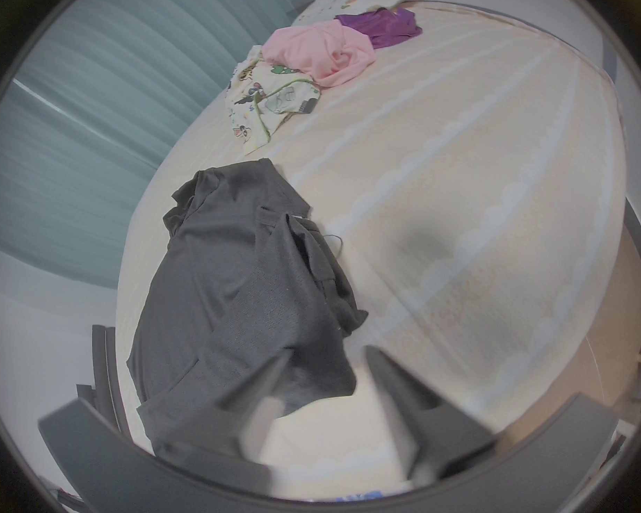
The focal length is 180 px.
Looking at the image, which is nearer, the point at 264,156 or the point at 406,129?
the point at 406,129

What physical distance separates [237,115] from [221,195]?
0.15m

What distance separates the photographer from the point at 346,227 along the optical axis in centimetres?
13.9

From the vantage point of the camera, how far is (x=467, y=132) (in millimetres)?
112

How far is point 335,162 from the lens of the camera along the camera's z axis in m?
0.16

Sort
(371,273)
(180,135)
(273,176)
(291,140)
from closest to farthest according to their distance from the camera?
(371,273) → (273,176) → (291,140) → (180,135)

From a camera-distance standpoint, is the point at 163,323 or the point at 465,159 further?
the point at 163,323

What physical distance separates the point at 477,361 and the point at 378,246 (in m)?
0.10

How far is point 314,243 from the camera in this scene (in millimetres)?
141

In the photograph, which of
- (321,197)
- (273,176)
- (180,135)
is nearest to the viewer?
(321,197)

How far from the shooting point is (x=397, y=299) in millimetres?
107

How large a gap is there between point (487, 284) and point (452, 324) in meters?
0.03

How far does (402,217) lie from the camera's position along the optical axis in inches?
4.77

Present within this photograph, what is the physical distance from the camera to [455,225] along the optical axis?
0.335 ft

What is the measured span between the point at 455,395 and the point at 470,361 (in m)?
0.02

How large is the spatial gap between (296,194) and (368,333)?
136mm

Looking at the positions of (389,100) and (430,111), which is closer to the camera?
(430,111)

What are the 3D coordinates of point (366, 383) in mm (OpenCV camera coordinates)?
(29, 81, 98)

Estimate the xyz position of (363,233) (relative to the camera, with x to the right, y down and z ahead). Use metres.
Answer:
(0.032, -0.017, 0.131)

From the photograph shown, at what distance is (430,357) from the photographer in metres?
0.09

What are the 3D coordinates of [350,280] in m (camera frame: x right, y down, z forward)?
(0.021, 0.017, 0.125)

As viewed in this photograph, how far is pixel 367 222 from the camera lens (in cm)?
13.2

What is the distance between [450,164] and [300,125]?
191mm
